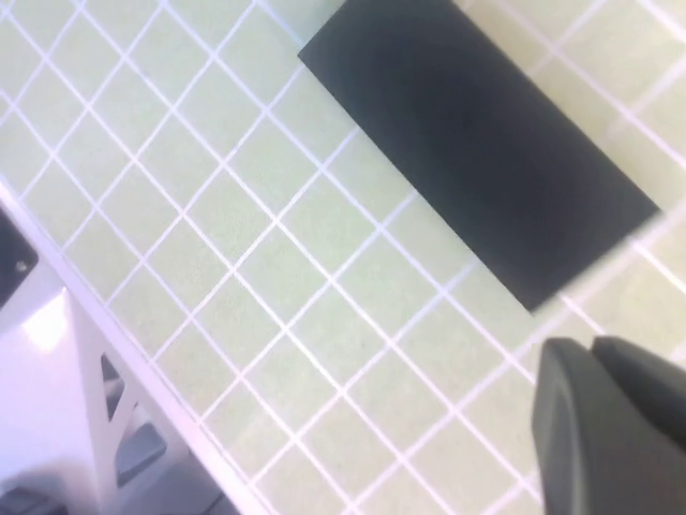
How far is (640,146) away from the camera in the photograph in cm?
30.2

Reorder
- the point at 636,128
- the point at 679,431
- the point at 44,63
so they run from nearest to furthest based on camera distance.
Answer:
the point at 679,431
the point at 636,128
the point at 44,63

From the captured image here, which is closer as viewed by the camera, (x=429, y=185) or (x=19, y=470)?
(x=429, y=185)

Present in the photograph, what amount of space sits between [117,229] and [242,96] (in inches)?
4.58

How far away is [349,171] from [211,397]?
155 mm

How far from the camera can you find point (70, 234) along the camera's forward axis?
41.9 centimetres

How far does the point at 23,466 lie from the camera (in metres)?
0.49

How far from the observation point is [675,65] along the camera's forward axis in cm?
29.7

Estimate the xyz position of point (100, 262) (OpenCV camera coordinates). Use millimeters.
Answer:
(-151, -6, 411)

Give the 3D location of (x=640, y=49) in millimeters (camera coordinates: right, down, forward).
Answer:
(137, -102, 301)

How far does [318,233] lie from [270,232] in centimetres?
3.0

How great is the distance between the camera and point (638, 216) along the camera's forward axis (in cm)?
27.4

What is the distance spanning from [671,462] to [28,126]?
44.5 cm

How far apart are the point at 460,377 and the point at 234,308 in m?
0.14

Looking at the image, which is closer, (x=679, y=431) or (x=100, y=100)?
(x=679, y=431)

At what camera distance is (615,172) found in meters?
0.28

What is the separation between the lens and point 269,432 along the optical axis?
371 millimetres

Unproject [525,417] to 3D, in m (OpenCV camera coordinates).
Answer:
(0.092, 0.073, 0.324)

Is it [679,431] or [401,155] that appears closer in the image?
[679,431]

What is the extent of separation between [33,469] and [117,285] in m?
0.19

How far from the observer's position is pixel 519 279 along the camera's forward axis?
11.46 inches

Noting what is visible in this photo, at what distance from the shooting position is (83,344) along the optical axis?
45.1 cm

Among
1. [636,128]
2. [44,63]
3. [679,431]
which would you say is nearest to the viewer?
[679,431]
